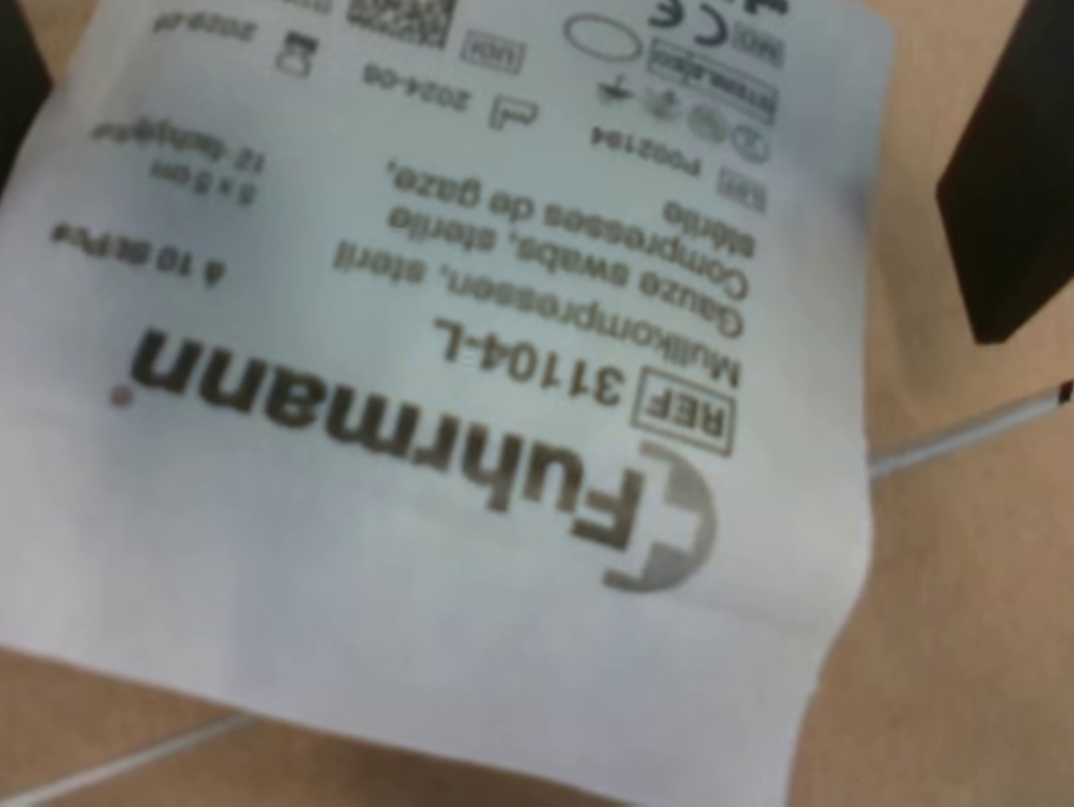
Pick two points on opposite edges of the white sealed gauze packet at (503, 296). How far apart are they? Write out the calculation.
Actual size ~ 6.6 cm
Edge pixels: (14, 169), (862, 390)
Apparent size = sqrt((862 - 14)**2 + (390 - 169)**2) = 876 px
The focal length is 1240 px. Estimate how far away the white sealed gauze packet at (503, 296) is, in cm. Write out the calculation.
Distance = focal length * actual size / apparent size = 1240 * 6.6 / 876 = 9.3 cm
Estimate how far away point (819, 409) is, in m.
0.089
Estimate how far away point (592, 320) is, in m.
0.086
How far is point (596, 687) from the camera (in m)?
0.077
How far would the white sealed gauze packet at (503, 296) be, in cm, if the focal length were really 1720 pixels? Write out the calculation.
Distance = focal length * actual size / apparent size = 1720 * 6.6 / 876 = 13.0 cm
